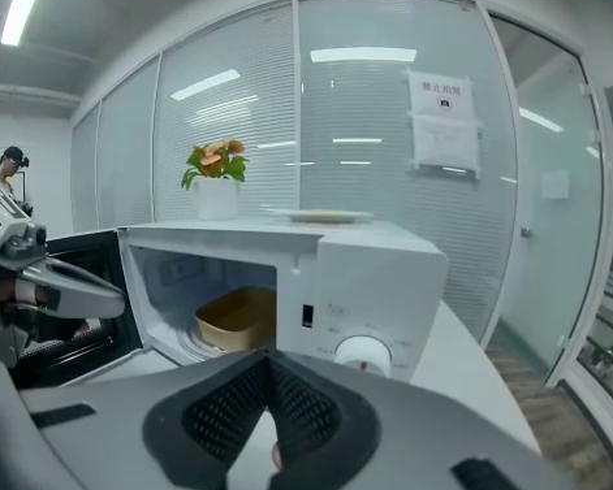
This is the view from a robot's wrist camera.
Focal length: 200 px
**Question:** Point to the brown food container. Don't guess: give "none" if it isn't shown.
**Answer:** x=237, y=317

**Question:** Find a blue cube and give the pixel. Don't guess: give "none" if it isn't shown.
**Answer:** none

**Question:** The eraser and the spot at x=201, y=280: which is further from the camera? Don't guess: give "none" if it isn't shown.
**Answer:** none

